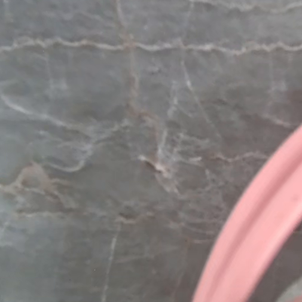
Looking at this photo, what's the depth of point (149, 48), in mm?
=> about 92 mm
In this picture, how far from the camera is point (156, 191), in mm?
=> about 94 mm
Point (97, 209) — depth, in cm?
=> about 9.5 cm
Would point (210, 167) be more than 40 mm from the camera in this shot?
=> yes
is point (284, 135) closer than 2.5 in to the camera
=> no
